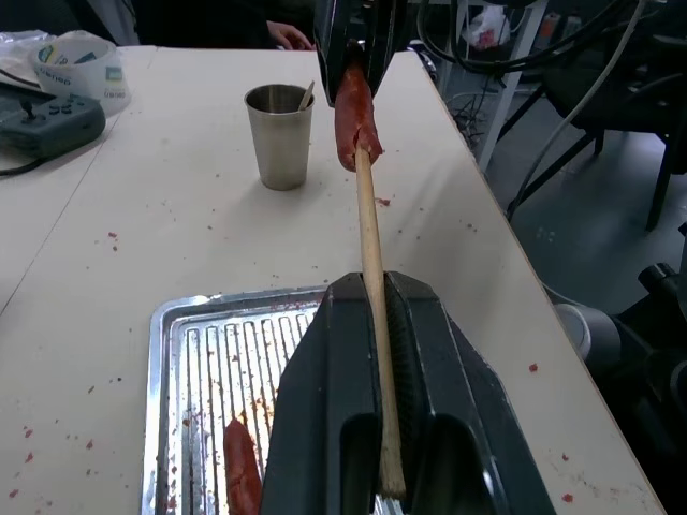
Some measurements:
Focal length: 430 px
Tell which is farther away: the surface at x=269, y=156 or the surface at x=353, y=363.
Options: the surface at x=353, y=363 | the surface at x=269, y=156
the surface at x=269, y=156

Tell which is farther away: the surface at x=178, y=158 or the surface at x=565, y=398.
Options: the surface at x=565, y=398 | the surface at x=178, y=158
the surface at x=178, y=158

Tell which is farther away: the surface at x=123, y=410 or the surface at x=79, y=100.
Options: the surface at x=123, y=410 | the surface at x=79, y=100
the surface at x=79, y=100

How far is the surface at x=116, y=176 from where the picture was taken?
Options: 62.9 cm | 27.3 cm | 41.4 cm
41.4 cm

